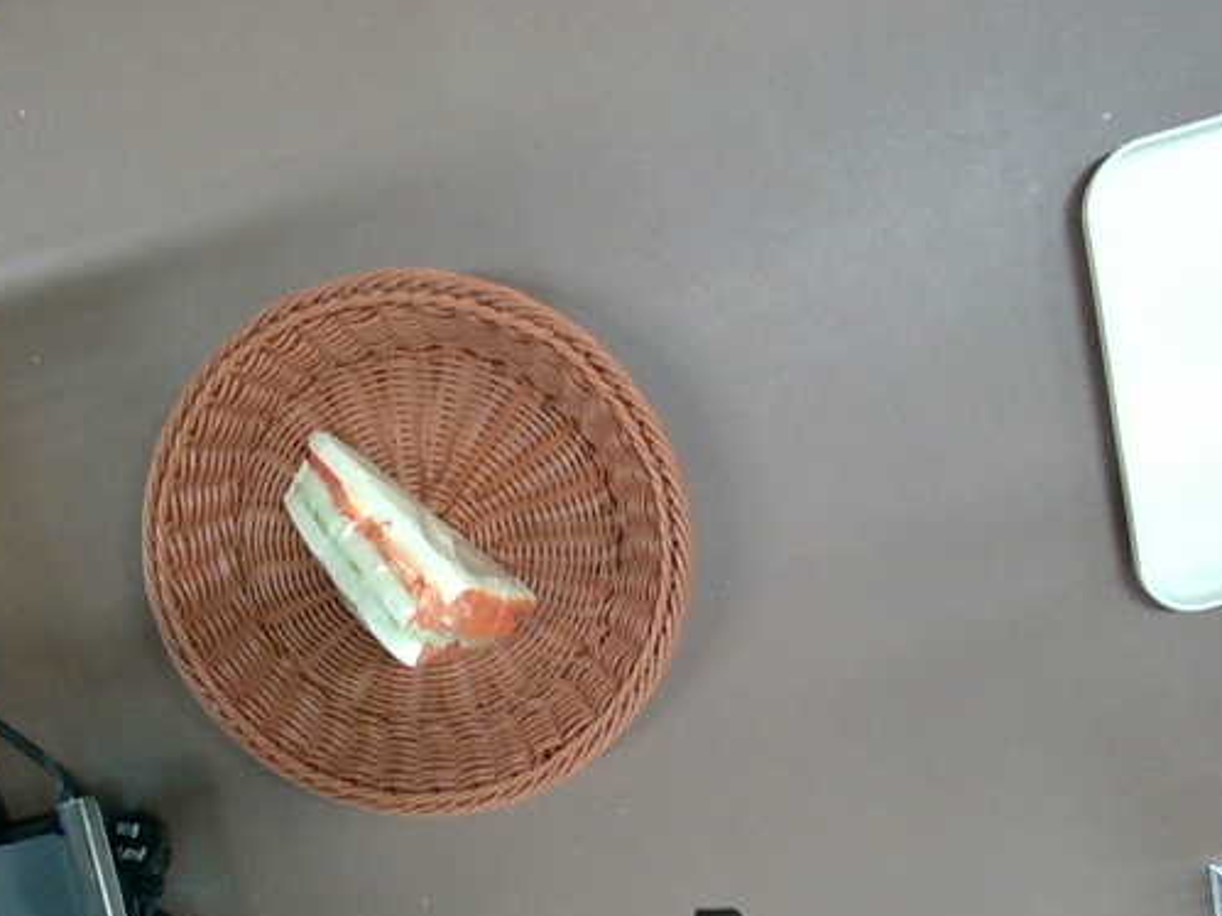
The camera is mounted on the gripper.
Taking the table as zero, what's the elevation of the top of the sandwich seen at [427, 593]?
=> 3.7 in.
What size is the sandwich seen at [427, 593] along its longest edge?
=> 5.5 in.
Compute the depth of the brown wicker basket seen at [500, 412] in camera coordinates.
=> 21.0 in.
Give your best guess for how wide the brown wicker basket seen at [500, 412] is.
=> 11.3 in.
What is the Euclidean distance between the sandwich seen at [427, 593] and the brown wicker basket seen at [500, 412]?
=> 4.9 in.
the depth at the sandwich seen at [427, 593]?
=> 18.5 in.
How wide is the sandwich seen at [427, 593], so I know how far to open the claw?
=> 2.5 in.
